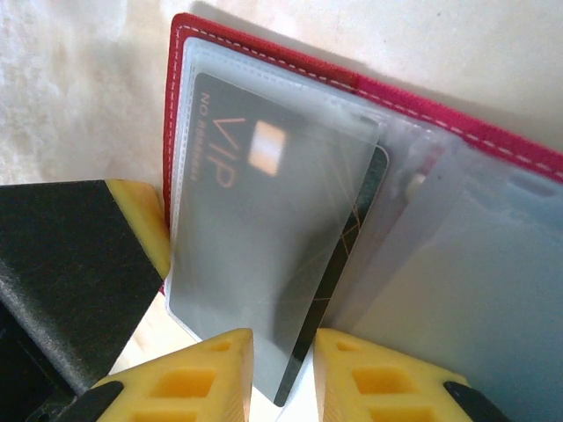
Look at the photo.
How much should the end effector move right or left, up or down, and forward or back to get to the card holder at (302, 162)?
Right: 0.4cm, up: 4.8cm, forward: 1.0cm.
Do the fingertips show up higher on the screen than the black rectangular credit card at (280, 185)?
No.
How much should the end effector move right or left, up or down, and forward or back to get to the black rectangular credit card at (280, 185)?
Left: 0.1cm, up: 4.1cm, forward: 1.3cm.
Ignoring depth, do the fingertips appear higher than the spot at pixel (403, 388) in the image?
Yes.
